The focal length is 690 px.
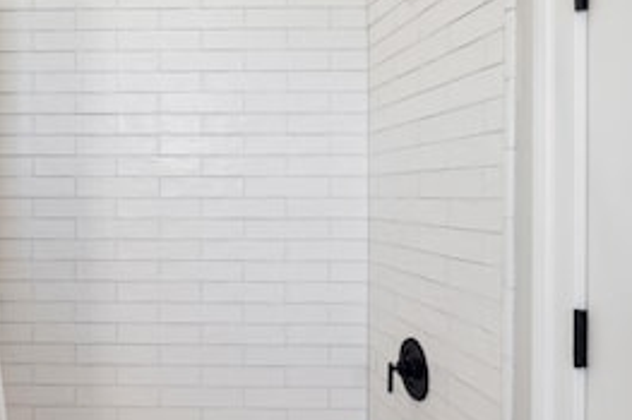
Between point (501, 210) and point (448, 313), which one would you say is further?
point (448, 313)

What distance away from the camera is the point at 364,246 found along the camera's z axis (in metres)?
2.30

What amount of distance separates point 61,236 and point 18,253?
15cm

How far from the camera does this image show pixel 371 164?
226 centimetres

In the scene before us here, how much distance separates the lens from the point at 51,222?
2.10 meters

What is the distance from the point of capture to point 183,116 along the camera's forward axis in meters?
2.19

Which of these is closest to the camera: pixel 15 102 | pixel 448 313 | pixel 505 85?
pixel 505 85

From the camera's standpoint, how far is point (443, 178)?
1717 millimetres

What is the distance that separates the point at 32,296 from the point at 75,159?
0.47m

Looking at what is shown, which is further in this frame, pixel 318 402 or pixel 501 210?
pixel 318 402

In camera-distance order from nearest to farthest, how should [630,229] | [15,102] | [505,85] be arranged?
[630,229]
[505,85]
[15,102]

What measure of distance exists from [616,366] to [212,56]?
148cm

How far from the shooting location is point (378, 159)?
219 centimetres

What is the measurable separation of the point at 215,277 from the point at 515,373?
107 cm

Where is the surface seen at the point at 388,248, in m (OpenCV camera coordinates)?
(0.19, 0.11, 2.11)

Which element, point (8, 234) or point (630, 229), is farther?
point (8, 234)

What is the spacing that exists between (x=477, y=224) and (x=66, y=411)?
1.41 metres

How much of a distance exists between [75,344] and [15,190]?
54 cm

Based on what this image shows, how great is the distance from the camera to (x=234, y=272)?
2234 millimetres

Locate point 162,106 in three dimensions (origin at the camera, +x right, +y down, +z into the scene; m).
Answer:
(-0.50, -0.34, 2.17)

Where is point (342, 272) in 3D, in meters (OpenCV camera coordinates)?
(0.06, 0.20, 2.29)

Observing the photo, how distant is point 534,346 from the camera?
130cm

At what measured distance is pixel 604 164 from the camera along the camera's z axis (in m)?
1.19
